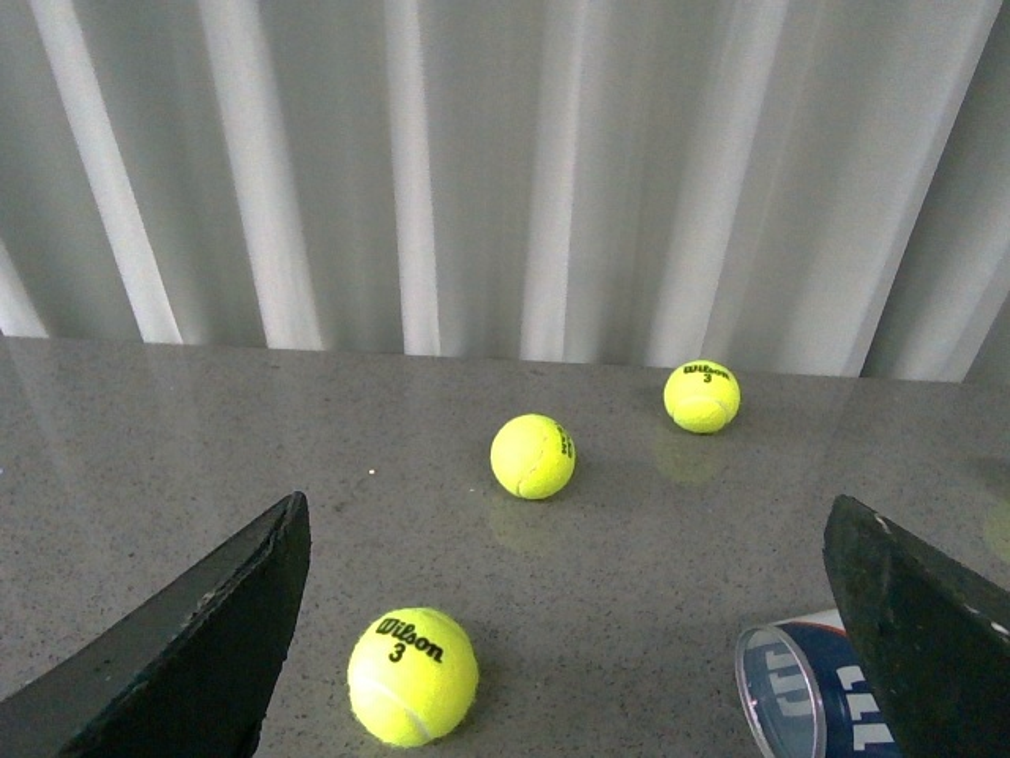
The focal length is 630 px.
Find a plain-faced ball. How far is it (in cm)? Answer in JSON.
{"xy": [535, 455], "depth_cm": 48.1}
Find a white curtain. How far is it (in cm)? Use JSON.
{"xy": [475, 158], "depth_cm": 60.9}
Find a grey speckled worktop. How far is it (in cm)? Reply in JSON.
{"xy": [191, 428], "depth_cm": 56.7}
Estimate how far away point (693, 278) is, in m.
0.659
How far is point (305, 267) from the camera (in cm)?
65.3
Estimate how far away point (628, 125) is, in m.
0.588
